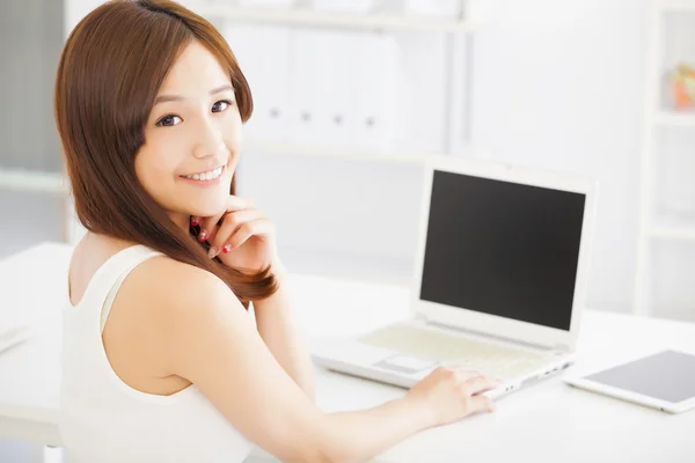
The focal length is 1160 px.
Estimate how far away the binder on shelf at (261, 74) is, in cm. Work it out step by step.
Edge pixels: (255, 24), (255, 140)
Actual size ≈ 35.4 cm
Size in pixels = 140 − 24 = 116 px
Distance from the camera = focal length × actual size / size in pixels = 1160 × 35.4 / 116 = 354.0 cm
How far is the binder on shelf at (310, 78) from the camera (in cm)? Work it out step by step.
Edge pixels: (306, 29), (310, 142)
Actual size ≈ 34.4 cm
Size in pixels = √((310 − 306)² + (142 − 29)²) = 113 px
Distance from the camera = focal length × actual size / size in pixels = 1160 × 34.4 / 113 = 353.1 cm
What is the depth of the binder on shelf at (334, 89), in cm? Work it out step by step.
Edge pixels: (340, 34), (340, 140)
Actual size ≈ 32.3 cm
Size in pixels = 140 − 34 = 106 px
Distance from the camera = focal length × actual size / size in pixels = 1160 × 32.3 / 106 = 353.5 cm
